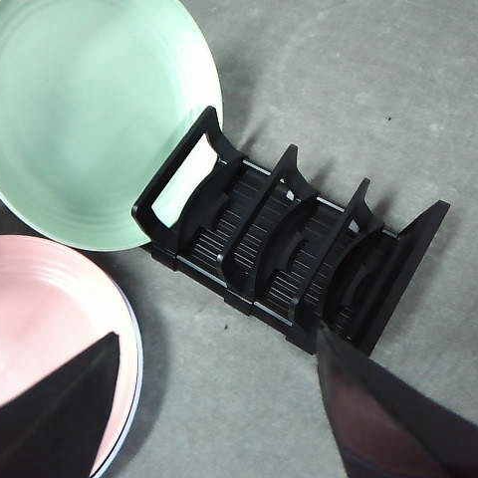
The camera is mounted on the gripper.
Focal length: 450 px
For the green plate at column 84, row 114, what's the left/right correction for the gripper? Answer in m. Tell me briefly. About 0.098 m left.
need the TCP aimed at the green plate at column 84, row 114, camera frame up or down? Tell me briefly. Direction: up.
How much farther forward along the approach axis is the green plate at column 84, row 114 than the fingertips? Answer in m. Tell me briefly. About 0.239 m along the axis.
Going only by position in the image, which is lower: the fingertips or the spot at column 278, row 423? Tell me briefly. In the image, the spot at column 278, row 423 appears lower than the fingertips.
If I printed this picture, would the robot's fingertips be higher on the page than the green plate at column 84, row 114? No.
